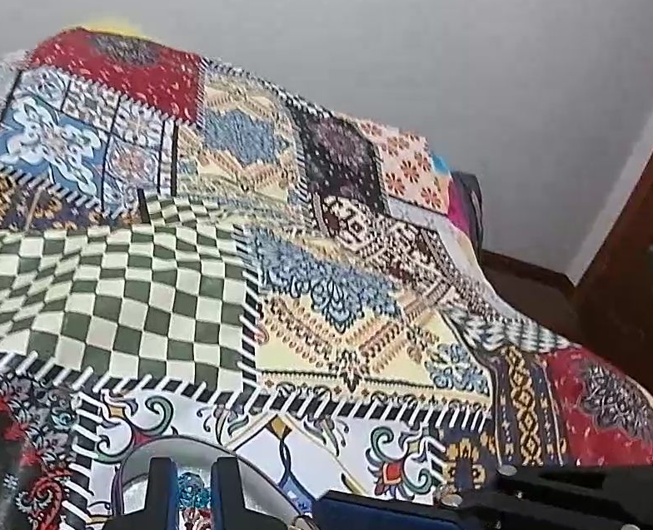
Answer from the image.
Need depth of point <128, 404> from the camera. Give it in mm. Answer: 217 mm
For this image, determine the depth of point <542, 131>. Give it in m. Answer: 1.786 m
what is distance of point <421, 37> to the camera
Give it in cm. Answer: 147.1 cm
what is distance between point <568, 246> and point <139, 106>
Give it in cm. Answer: 210.1 cm
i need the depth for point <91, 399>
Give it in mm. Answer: 214 mm
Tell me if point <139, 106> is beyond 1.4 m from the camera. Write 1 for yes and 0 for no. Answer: 0
